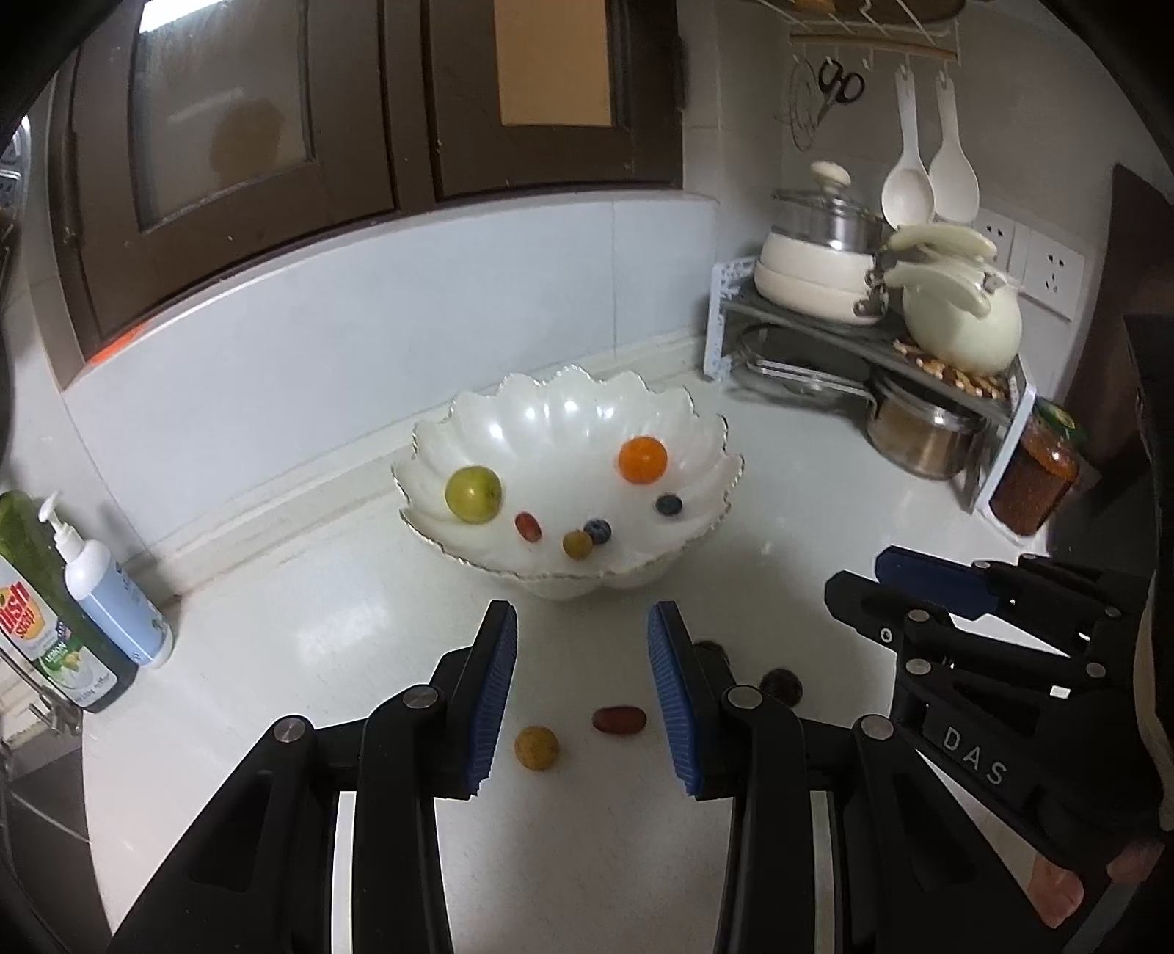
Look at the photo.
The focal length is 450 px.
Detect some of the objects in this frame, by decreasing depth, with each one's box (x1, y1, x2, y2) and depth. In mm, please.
1. white scalloped bowl: [393, 367, 743, 599], 463 mm
2. orange fruit: [617, 435, 668, 484], 401 mm
3. stainless steel pot: [740, 335, 985, 480], 385 mm
4. blueberry: [655, 493, 683, 517], 376 mm
5. green fruit: [445, 465, 503, 524], 360 mm
6. blueberry: [583, 518, 612, 545], 354 mm
7. dark round fruit: [759, 668, 803, 708], 246 mm
8. round brown fruit: [514, 726, 560, 771], 227 mm

